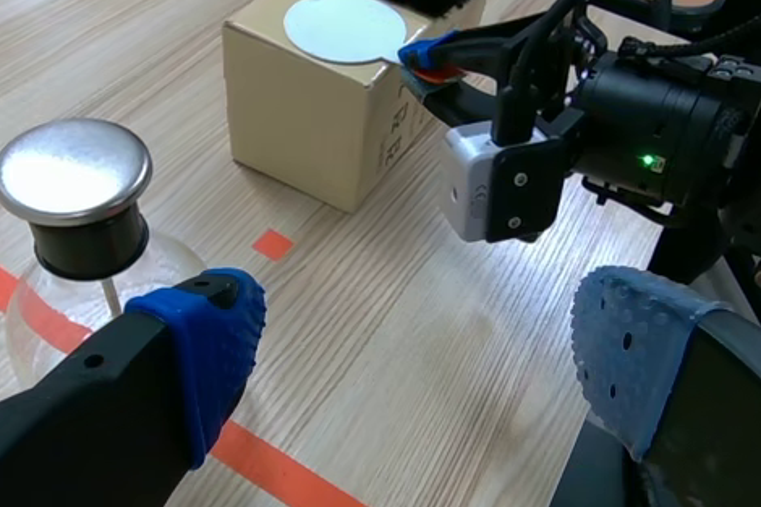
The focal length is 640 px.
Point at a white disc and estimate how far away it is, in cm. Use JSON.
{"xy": [335, 26], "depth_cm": 36.0}
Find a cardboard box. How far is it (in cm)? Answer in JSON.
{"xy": [321, 127], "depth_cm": 37.5}
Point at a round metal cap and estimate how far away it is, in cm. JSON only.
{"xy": [68, 172], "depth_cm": 20.7}
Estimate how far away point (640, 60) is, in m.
0.266
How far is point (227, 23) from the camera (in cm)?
35.7
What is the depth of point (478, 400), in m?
0.342
